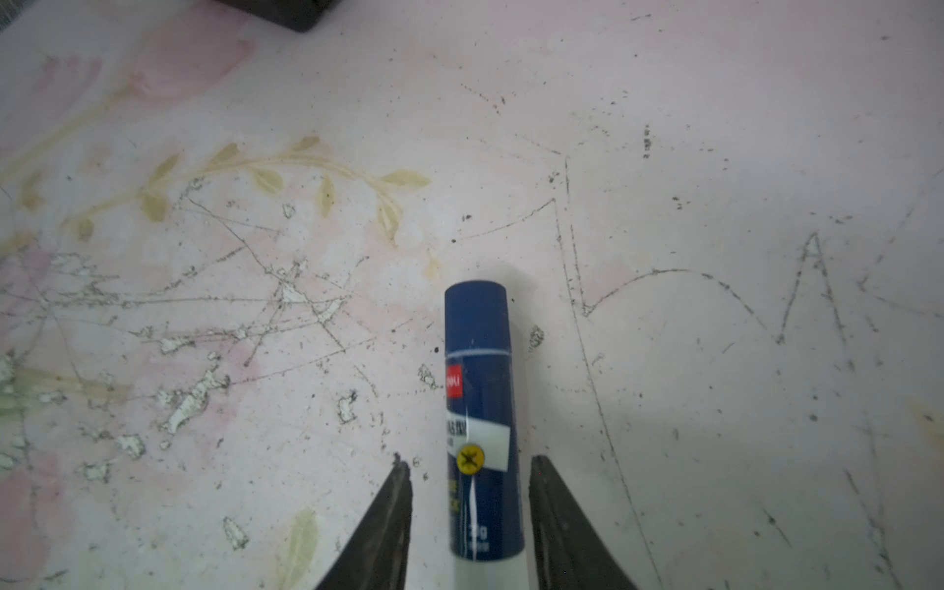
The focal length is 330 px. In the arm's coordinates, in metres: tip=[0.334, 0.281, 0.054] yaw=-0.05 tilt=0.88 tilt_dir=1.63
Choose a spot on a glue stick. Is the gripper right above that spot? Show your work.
Glue stick: at (477, 408)
Where the gripper would land: (475, 473)
Offset right in the picture ~ 0.001 m
Offset up in the picture ~ 0.019 m
Picture right, in the arm's axes = (cos(yaw), sin(yaw)) = (cos(-0.05), sin(-0.05)) = (0.999, -0.050)
Picture up, in the arm's axes = (-sin(yaw), cos(yaw)) = (0.050, 0.999)
Move = offset right * picture right + offset up * picture up = 0.001 * (0.999, -0.050) + 0.019 * (0.050, 0.999) = (0.002, 0.019) m
Goal = tip + move = (0.334, 0.281) + (0.002, 0.019) = (0.336, 0.300) m
Length of the move = sqrt(0.002**2 + 0.019**2) = 0.019 m
Lined up (within 0.02 m)? 0.019 < 0.02, so yes
